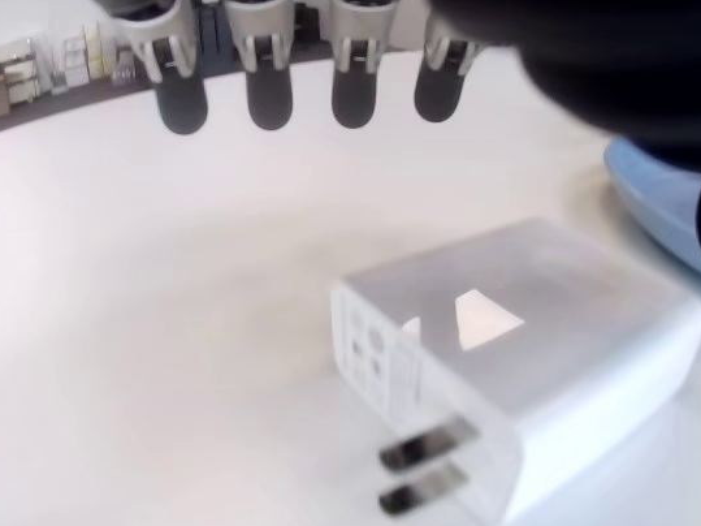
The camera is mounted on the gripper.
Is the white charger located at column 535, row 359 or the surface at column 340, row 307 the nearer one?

white charger located at column 535, row 359

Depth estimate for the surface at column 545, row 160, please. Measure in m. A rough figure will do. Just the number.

0.27

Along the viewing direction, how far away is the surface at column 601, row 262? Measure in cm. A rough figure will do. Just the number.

12

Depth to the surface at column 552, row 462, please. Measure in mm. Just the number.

90

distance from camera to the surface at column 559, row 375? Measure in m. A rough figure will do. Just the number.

0.09

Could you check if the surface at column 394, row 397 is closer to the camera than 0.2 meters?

Yes

